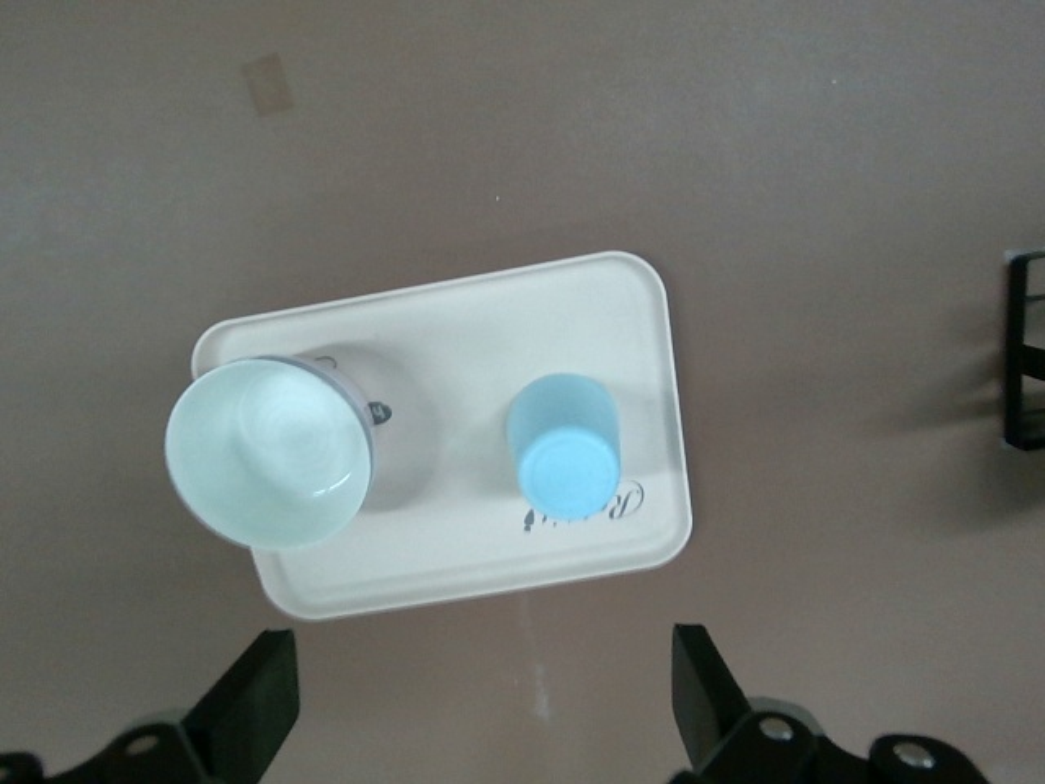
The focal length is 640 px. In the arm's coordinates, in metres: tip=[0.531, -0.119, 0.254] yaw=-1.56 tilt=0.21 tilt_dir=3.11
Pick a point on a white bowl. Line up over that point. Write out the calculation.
White bowl: at (265, 451)
Going straight down, the gripper lands at: (514, 375)
Error right in the image ≈ -0.163 m
Error up in the image ≈ -0.043 m
Image right, in the arm's axes = (cos(yaw), sin(yaw)) = (cos(-1.56), sin(-1.56)) = (0.011, -1.000)
Image up, in the arm's axes = (-sin(yaw), cos(yaw)) = (1.000, 0.011)
Move = error right × image right + error up × image up = -0.163 × (0.011, -1.000) + (-0.043) × (1.000, 0.011) = (-0.045, 0.163) m
Target = tip + move = (0.531, -0.119) + (-0.045, 0.163) = (0.486, 0.044) m
Length of the move = √((-0.045)² + 0.163²) = 0.169 m
Lined up to begin with (within 0.02 m)? 0.169 ≥ 0.02, so no
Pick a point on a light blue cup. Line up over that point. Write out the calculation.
Light blue cup: at (564, 443)
Going straight down, the gripper lands at: (514, 375)
Error right in the image ≈ 0.028 m
Error up in the image ≈ -0.012 m
Image right, in the arm's axes = (cos(yaw), sin(yaw)) = (cos(-1.56), sin(-1.56)) = (0.011, -1.000)
Image up, in the arm's axes = (-sin(yaw), cos(yaw)) = (1.000, 0.011)
Move = error right × image right + error up × image up = 0.028 × (0.011, -1.000) + (-0.012) × (1.000, 0.011) = (-0.012, -0.028) m
Target = tip + move = (0.531, -0.119) + (-0.012, -0.028) = (0.519, -0.147) m
Length of the move = √((-0.012)² + (-0.028)²) = 0.030 m
Lined up to begin with (within 0.02 m)? 0.030 ≥ 0.02, so no
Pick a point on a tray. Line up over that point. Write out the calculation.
Tray: at (645, 327)
Going straight down, the gripper lands at: (514, 375)
Error right in the image ≈ 0.084 m
Error up in the image ≈ 0.031 m
Image right, in the arm's axes = (cos(yaw), sin(yaw)) = (cos(-1.56), sin(-1.56)) = (0.011, -1.000)
Image up, in the arm's axes = (-sin(yaw), cos(yaw)) = (1.000, 0.011)
Move = error right × image right + error up × image up = 0.084 × (0.011, -1.000) + 0.031 × (1.000, 0.011) = (0.032, -0.084) m
Target = tip + move = (0.531, -0.119) + (0.032, -0.084) = (0.563, -0.203) m
Length of the move = √(0.032² + (-0.084)²) = 0.090 m
Lined up to begin with (within 0.02 m)? 0.090 ≥ 0.02, so no
